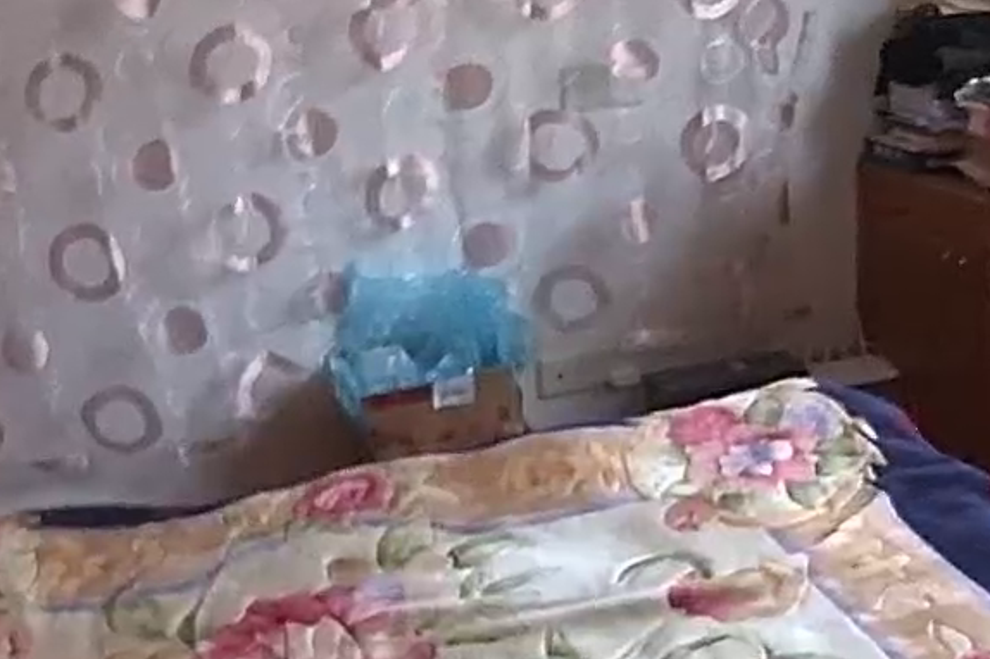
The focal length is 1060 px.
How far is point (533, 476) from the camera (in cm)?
139.5
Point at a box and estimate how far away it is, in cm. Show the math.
Position in the image: (473, 409)
Edges: (364, 436), (521, 397)
Size in pixels = √((521 − 364)² + (436 − 397)²) = 162 px
True size ≈ 29.6 cm
Distance = focal length × true size / size in pixels = 1060 × 29.6 / 162 = 193.7 cm
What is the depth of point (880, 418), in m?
1.529
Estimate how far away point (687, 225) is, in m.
2.155
